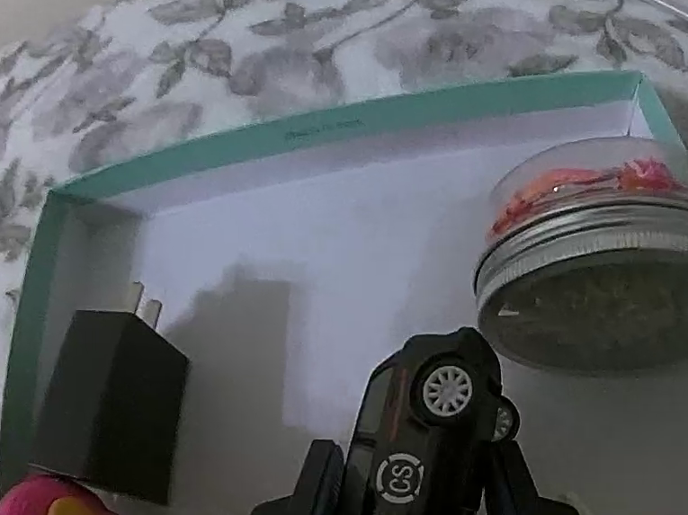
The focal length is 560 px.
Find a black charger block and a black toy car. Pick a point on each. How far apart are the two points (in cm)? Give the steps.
Black charger block: at (115, 393), depth ≈ 13.5 cm
Black toy car: at (430, 417), depth ≈ 10.2 cm
Offset in the image plane ≈ 8.4 cm
Depth offset = 13.5 - 10.2 = 3.3 cm
Distance = √(offset in the image plane² + depth offset²) = √(8.4² + 3.3²) = 9.0 cm
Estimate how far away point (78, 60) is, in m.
0.271
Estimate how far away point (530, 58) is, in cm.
21.3
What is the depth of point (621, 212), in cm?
10.5
